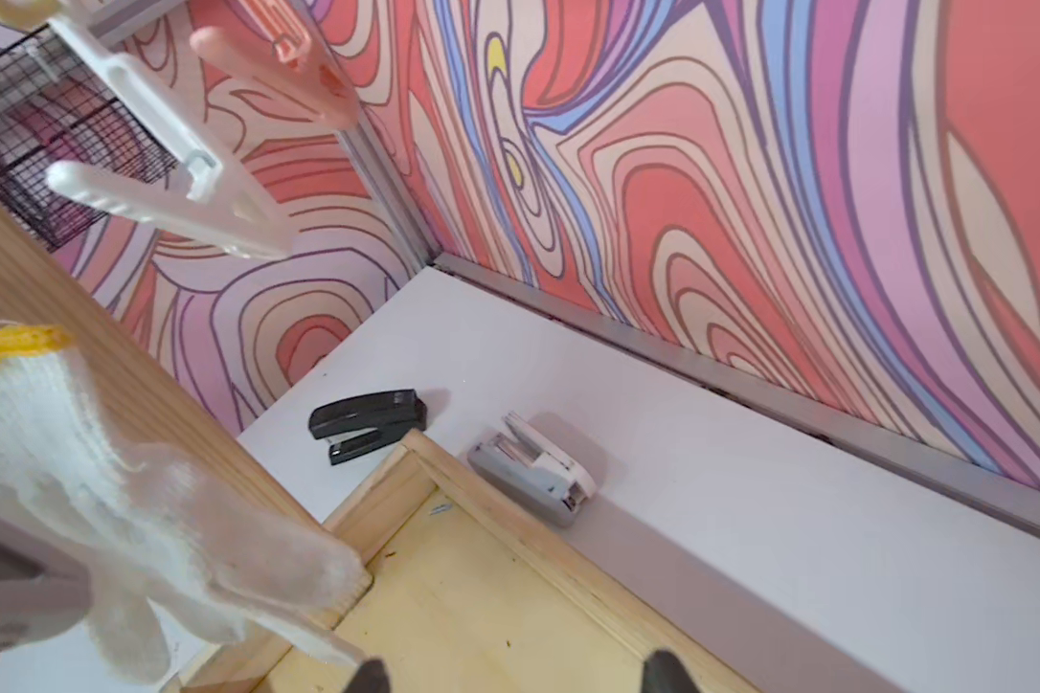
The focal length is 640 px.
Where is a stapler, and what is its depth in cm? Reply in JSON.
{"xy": [365, 421], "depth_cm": 58.6}
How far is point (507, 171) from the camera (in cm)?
60.6
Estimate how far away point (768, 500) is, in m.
0.409
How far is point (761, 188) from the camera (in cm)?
39.0
